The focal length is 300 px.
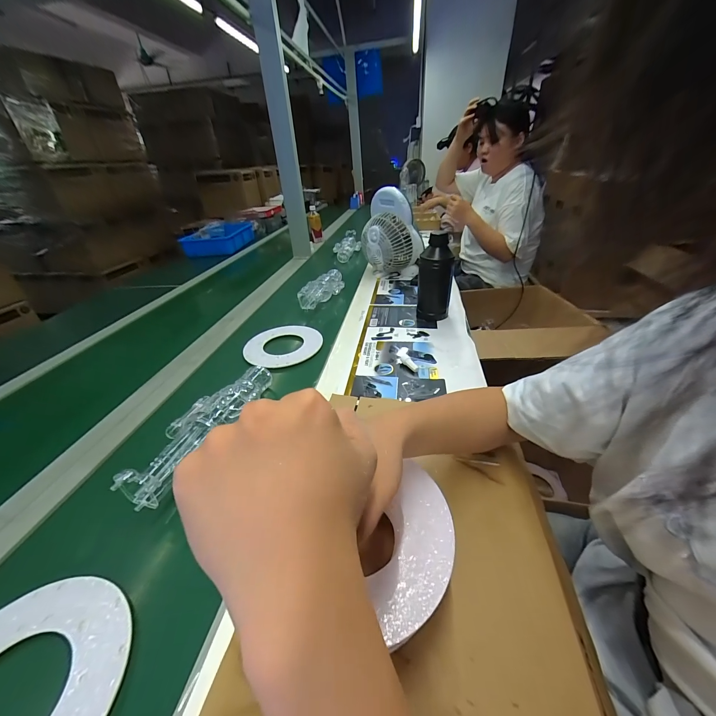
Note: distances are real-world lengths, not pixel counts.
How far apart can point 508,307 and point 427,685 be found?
1364mm

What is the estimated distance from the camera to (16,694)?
272mm

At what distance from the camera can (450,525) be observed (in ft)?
0.96

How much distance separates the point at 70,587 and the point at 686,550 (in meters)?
0.58

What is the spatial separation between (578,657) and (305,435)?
0.35 meters

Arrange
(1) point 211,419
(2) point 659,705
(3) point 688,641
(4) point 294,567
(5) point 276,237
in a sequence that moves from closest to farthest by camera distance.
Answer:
(4) point 294,567, (3) point 688,641, (2) point 659,705, (1) point 211,419, (5) point 276,237

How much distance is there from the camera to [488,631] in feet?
0.94

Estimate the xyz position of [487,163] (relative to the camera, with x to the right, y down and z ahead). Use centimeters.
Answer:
(52.9, -79.1, 122.6)

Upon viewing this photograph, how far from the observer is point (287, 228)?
2180 mm

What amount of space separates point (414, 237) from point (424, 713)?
1.08 m

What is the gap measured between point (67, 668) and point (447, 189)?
1761 mm

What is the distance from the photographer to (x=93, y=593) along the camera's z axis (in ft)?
1.08

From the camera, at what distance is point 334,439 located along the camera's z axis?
16.0 cm

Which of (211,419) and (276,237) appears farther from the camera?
(276,237)

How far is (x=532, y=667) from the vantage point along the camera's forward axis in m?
0.27

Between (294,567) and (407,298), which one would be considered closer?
(294,567)

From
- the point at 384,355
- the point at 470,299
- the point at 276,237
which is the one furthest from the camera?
the point at 276,237

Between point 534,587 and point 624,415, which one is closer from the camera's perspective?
point 624,415

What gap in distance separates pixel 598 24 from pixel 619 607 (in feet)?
5.75

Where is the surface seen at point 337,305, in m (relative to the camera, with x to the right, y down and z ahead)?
(-0.069, -0.179, 1.032)

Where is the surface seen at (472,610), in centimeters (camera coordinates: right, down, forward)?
(11.4, 25.1, 30.1)

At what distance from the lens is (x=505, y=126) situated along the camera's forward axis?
1131 millimetres

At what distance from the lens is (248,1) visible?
0.97 meters
